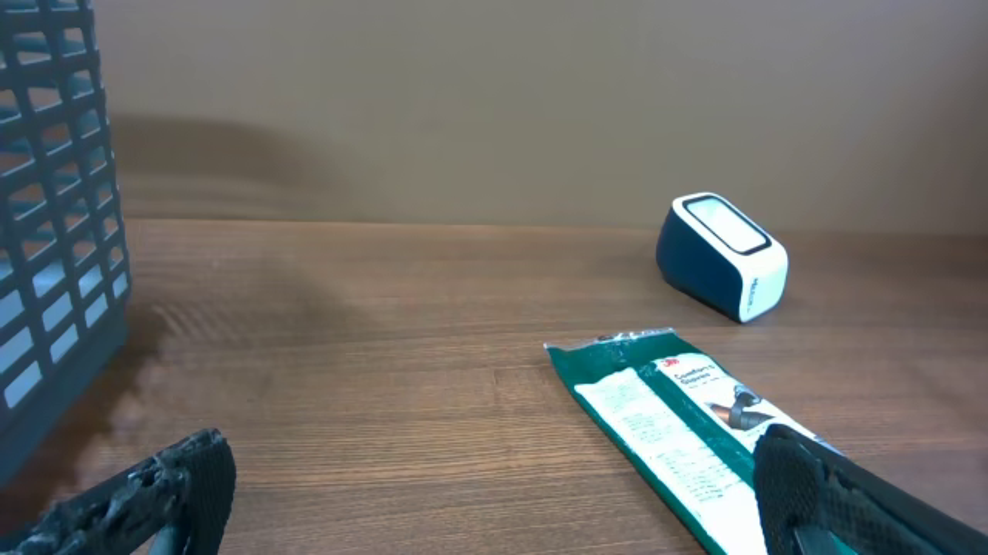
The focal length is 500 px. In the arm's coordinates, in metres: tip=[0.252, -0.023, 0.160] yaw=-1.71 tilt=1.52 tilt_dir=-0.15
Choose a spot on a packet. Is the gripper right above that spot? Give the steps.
Packet: pixel (678, 424)
Going straight down, the gripper lands: below the picture
Offset right in the picture ≈ 0.140 m
Offset up in the picture ≈ 0.181 m
Picture right, in the arm's axes = (cos(yaw), sin(yaw)) = (cos(-1.71), sin(-1.71)) = (-0.139, -0.990)
Picture up, in the arm's axes = (-sin(yaw), cos(yaw)) = (0.990, -0.139)
Move = offset right * picture right + offset up * picture up = 0.140 * (-0.139, -0.990) + 0.181 * (0.990, -0.139) = (0.160, -0.164) m
Goal = tip + move = (0.252, -0.023) + (0.160, -0.164) = (0.412, -0.187) m
Distance to move = sqrt(0.160^2 + (-0.164)^2) = 0.229 m
Lined up (within 0.02 m)? 0.229 >= 0.02, so no
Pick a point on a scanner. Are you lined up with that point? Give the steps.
Scanner: pixel (723, 253)
Going straight down, the gripper lands: below the picture
Offset right in the picture ≈ 0.227 m
Offset up in the picture ≈ 0.356 m
Picture right, in the arm's axes = (cos(yaw), sin(yaw)) = (cos(-1.71), sin(-1.71)) = (-0.139, -0.990)
Picture up, in the arm's axes = (-sin(yaw), cos(yaw)) = (0.990, -0.139)
Move = offset right * picture right + offset up * picture up = 0.227 * (-0.139, -0.990) + 0.356 * (0.990, -0.139) = (0.321, -0.274) m
Goal = tip + move = (0.252, -0.023) + (0.321, -0.274) = (0.573, -0.297) m
Distance to move = sqrt(0.321^2 + (-0.274)^2) = 0.422 m
Lined up (within 0.02 m)? 0.422 >= 0.02, so no
